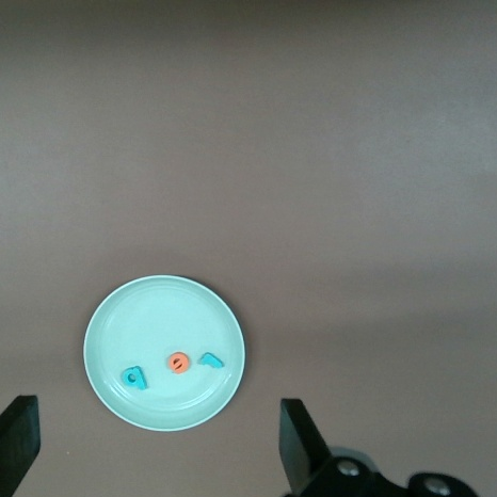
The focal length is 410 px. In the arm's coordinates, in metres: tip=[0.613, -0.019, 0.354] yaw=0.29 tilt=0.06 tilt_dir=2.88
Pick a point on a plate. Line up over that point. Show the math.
Plate: pixel (164, 343)
Where the gripper would land: (193, 284)
Error right in the picture ≈ -0.037 m
Error up in the picture ≈ -0.080 m
Picture right, in the arm's axes = (cos(yaw), sin(yaw)) = (cos(0.29), sin(0.29)) = (0.958, 0.286)
Picture up, in the arm's axes = (-sin(yaw), cos(yaw)) = (-0.286, 0.958)
Move = error right * picture right + error up * picture up = -0.037 * (0.958, 0.286) + (-0.080) * (-0.286, 0.958) = (-0.013, -0.087) m
New position = tip + move = (0.613, -0.019) + (-0.013, -0.087) = (0.600, -0.106) m
Distance to move = sqrt((-0.013)^2 + (-0.087)^2) = 0.088 m
Lined up already (within 0.02 m)? 0.088 >= 0.02, so no
